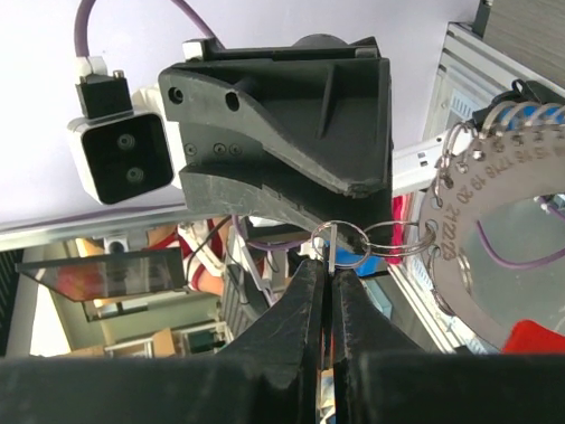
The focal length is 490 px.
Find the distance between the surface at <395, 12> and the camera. 0.745m
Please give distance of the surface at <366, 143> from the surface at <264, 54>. 0.087m
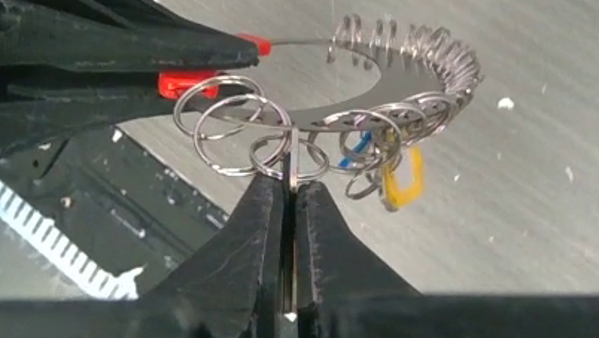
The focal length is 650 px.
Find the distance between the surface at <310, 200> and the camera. 0.125m
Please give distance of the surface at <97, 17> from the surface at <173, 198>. 0.336m
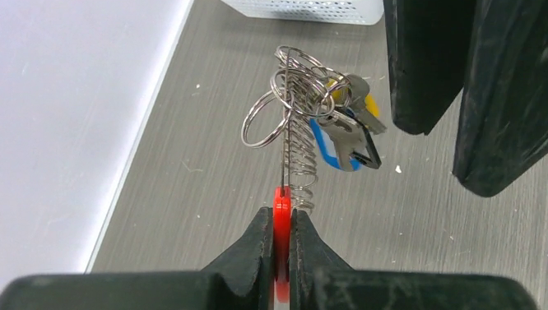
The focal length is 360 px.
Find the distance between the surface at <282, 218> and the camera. 0.118m
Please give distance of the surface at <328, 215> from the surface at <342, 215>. 0.020m
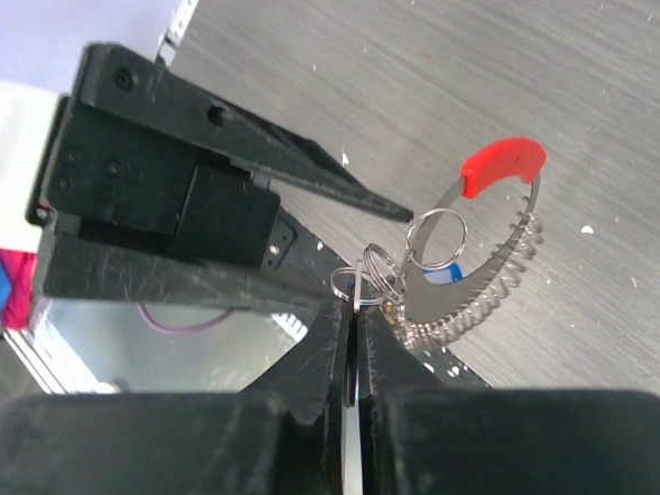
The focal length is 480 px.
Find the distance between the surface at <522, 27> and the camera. 0.472m
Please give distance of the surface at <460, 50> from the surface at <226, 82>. 0.322m
